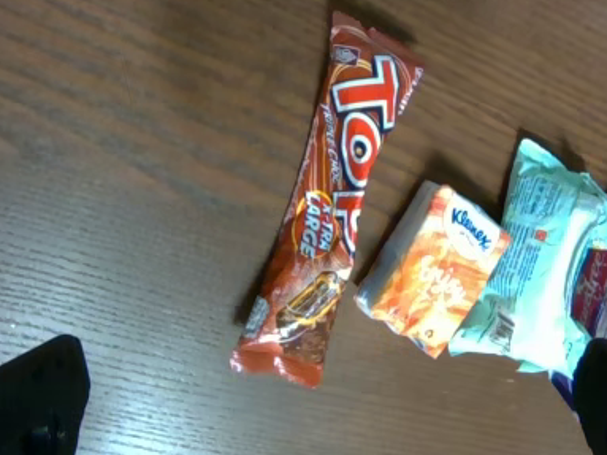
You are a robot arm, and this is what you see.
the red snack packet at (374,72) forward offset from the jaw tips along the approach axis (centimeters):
16
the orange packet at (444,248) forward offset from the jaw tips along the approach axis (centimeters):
14
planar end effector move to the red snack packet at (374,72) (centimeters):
right by 2; up by 2
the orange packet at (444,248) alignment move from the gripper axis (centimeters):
right by 6; down by 6
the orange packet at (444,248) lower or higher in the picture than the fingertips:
higher
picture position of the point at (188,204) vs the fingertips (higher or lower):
higher
